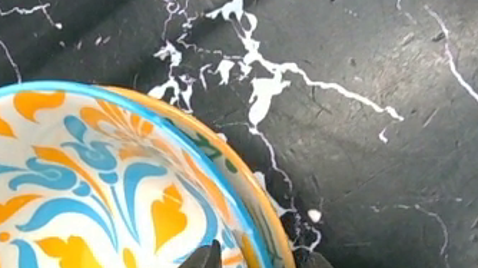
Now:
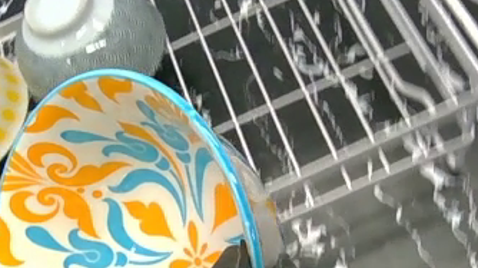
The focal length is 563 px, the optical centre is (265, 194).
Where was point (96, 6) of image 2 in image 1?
out of view
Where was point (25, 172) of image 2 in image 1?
moved
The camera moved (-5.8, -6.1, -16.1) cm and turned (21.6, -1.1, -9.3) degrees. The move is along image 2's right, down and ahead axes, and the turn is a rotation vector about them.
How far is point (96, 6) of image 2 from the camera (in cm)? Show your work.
Match in image 1: out of view, so can't triangulate
Depth ≈ 38.2 cm
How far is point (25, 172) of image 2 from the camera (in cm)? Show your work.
Match in image 1: it moved, so can't triangulate
Depth ≈ 19.7 cm
